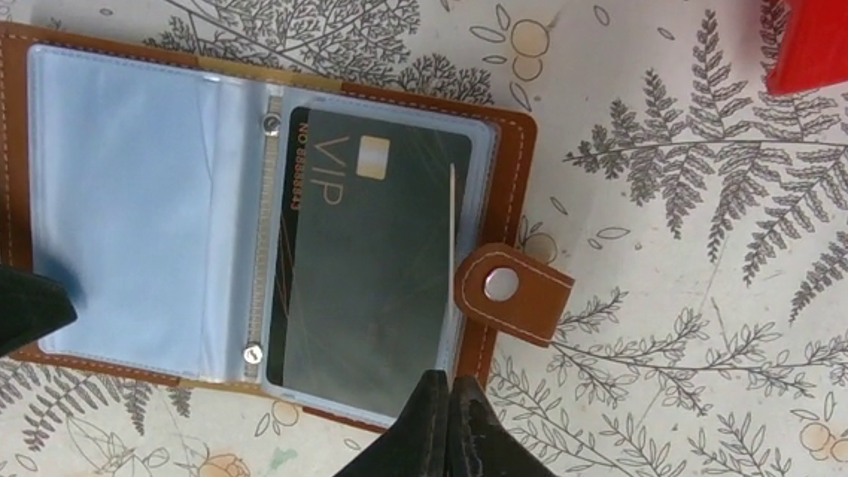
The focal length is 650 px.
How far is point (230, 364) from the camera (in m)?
0.20
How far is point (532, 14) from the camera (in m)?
0.18
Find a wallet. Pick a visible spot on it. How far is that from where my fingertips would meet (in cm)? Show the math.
Where the fingertips would meet: pixel (451, 389), depth ≈ 14.9 cm
Wallet: pixel (261, 213), depth ≈ 19.1 cm
Ahead = object depth - fingertip depth = 19.1 - 14.9 = 4.2 cm
Right of the fingertips ≈ -5.7 cm
Down from the fingertips ≈ -4.7 cm
Distance = √(ahead² + right² + down²) = √(4.2² + (-5.7)² + (-4.7)²) = 8.5 cm
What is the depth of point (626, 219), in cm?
19.1
